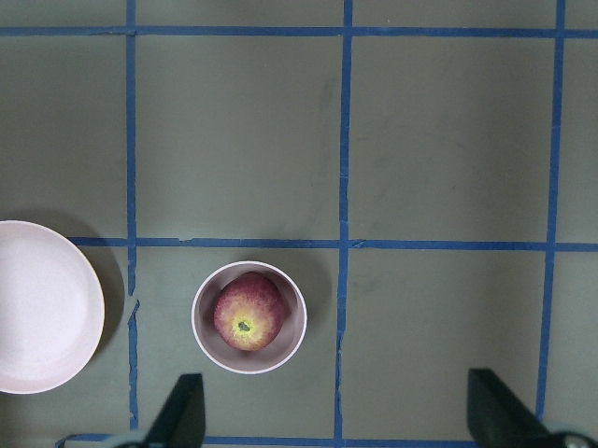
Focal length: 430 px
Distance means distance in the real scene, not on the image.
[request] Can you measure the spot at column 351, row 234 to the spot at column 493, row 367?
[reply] About 0.226 m apart.
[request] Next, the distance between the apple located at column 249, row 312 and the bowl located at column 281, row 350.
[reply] Around 0.072 m, point to point.
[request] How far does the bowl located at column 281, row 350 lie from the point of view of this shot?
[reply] I'd estimate 0.475 m.
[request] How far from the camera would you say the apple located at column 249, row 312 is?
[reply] It's roughly 0.433 m from the lens.
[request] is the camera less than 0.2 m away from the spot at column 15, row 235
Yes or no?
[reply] no
